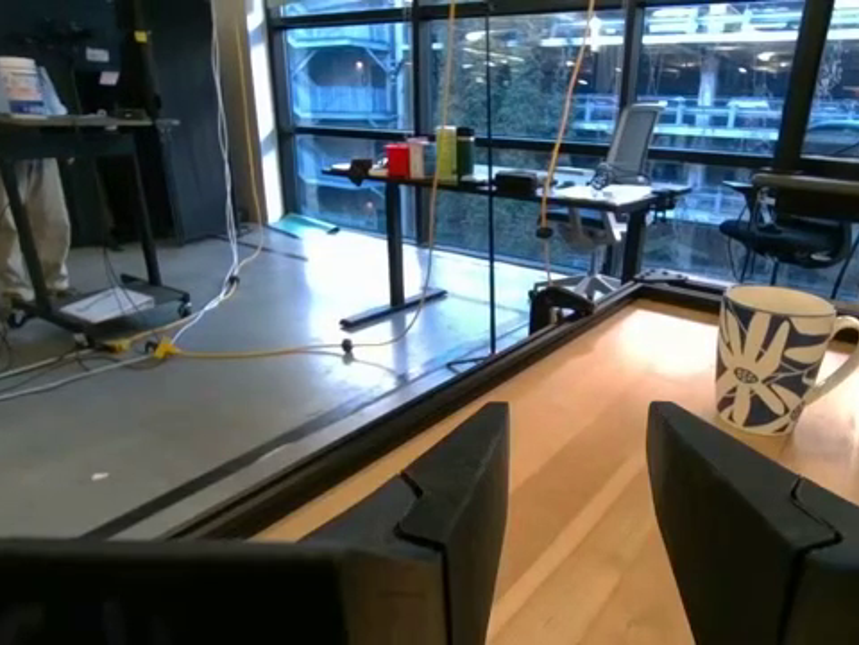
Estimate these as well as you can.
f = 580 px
**Question:** narrower than 5 cm, the mug?
**Answer:** no

